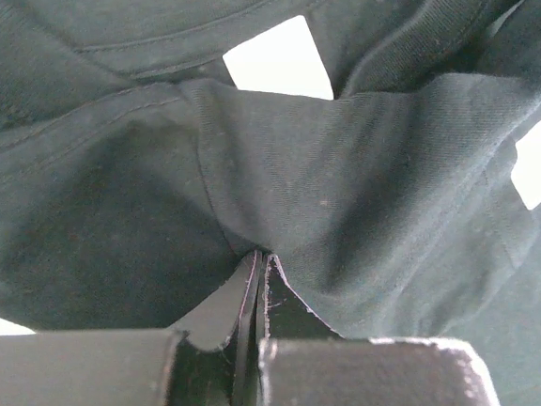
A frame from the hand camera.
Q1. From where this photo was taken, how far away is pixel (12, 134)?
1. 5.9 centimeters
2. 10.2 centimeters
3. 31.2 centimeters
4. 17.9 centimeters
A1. 2.

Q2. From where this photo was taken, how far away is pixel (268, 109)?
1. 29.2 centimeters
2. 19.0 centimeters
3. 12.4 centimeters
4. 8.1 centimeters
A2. 3.

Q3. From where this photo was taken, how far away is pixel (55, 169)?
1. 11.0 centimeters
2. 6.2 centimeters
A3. 1.

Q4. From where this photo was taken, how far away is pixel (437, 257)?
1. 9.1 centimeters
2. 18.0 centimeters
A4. 2.

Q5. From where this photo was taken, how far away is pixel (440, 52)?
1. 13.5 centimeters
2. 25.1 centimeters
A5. 1.

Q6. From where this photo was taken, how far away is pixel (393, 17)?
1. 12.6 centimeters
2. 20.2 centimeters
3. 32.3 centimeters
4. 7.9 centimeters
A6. 1.

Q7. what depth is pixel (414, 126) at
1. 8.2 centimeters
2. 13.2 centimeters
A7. 2.

